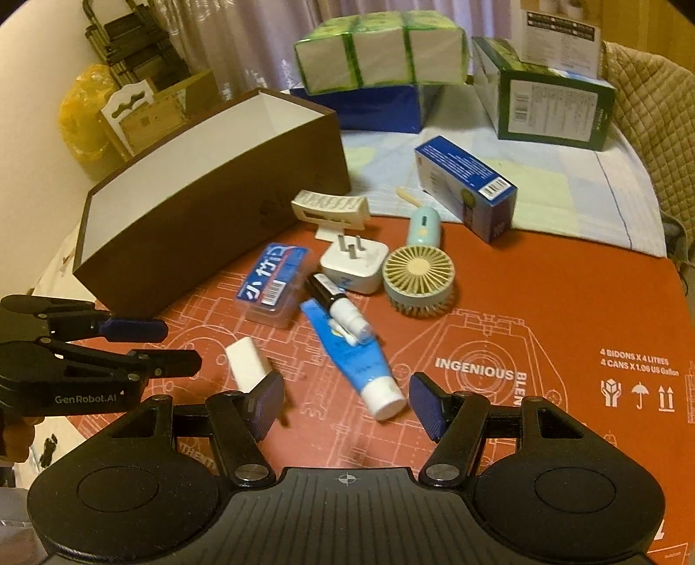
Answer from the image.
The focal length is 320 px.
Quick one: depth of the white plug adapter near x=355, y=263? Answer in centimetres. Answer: 30.1 cm
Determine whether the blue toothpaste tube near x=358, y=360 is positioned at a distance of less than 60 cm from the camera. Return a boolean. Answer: True
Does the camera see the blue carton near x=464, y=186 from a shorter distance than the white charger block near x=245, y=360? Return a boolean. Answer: False
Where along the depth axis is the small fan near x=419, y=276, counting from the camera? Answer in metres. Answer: 0.271 m
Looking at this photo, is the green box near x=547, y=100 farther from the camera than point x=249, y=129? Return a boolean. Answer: False
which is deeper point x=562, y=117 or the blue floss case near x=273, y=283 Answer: Point x=562, y=117
